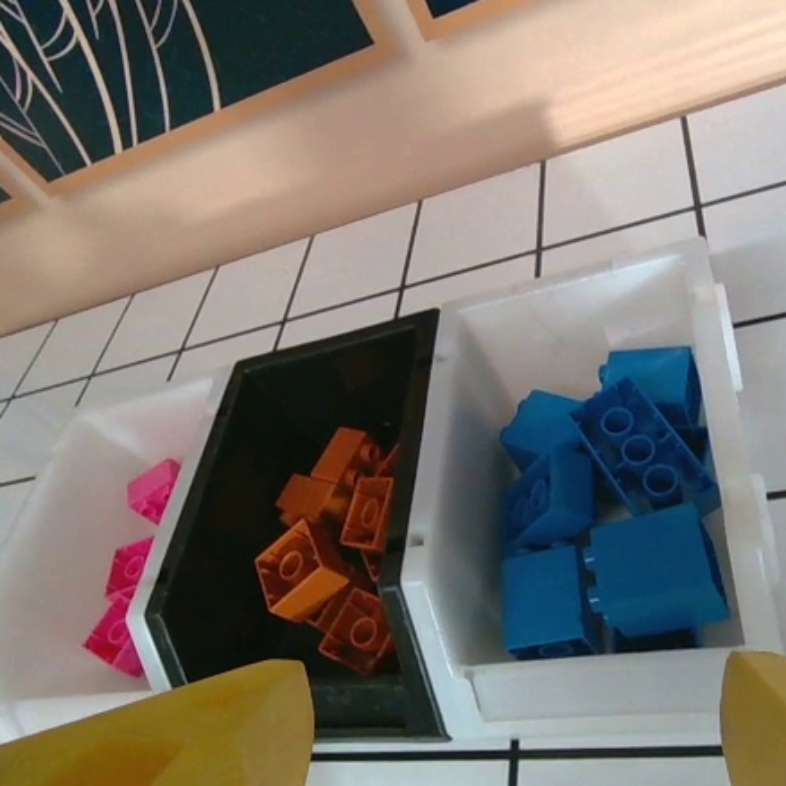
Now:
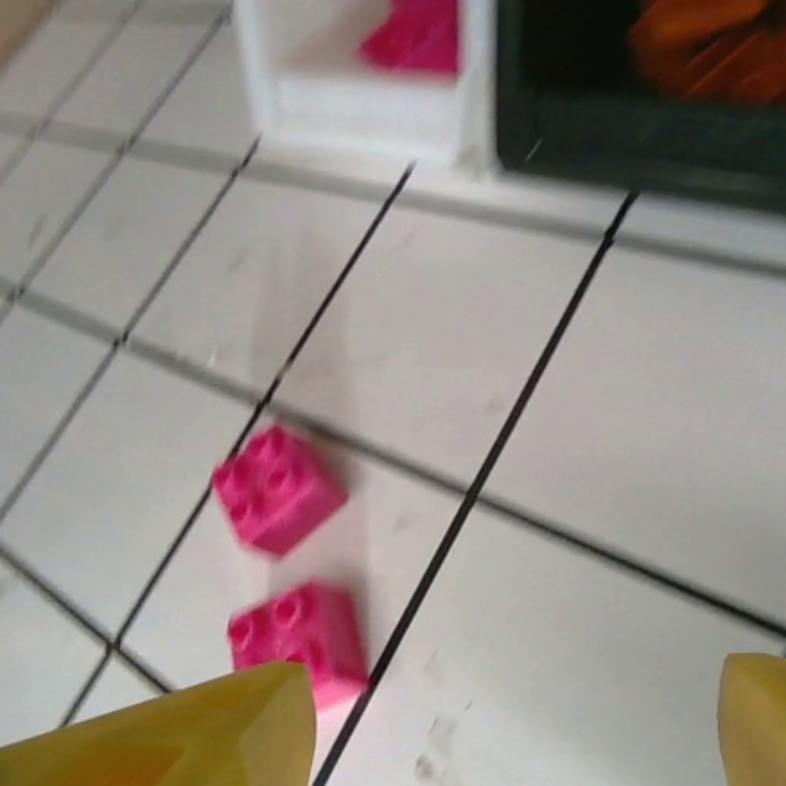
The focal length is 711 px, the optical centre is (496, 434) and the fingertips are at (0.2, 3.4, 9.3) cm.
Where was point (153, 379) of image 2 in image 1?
out of view
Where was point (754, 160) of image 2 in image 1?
[362, 714]
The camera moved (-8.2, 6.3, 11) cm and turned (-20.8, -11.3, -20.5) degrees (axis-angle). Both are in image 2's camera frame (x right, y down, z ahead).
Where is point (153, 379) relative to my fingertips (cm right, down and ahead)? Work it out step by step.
In image 1: out of view, so can't triangulate
Depth ≈ 29.9 cm
Right of the camera = (x − centre x) × depth / focal length = (153 − 496) × 29.9 / 711 = -14.4 cm
Down from the camera = (y − centre y) × depth / focal length = (379 − 434) × 29.9 / 711 = -2.3 cm
From the fingertips = (right, down, depth) − fingertips = (-14.4, -2.3, 29.9) − (0.2, 3.4, 9.3) = (-14.6, -5.7, 20.6) cm
Between the fingers? no
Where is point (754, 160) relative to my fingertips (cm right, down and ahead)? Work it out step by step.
In image 1: (362, 714)
Lens distortion: small
Corrected for the turn = (362, 714) rotated by (20.8, 11.3, 20.5) degrees = (468, 409)
Disparity in x = 468 − 754 = -286 px
Pixels from centre = 468 − 496 = -28 px
Depth = (focal length × move right − pixels from centre × move ahead) / disparity = (711 × (-8.2) − (-28) × 11) / (-286) = (-5830.2 − (-308)) / (-286) = -5522.2 / (-286) = 19.3 cm
Right of the camera = (x − centre x) × depth / focal length = (754 − 496) × 19.3 / 711 = 7.0 cm
Down from the camera = (y − centre y) × depth / focal length = (160 − 434) × 19.3 / 711 = -7.4 cm
From the fingertips = (right, down, depth) − fingertips = (7.0, -7.4, 19.3) − (0.2, 3.4, 9.3) = (6.8, -10.8, 10.0) cm
Between the fingers? no
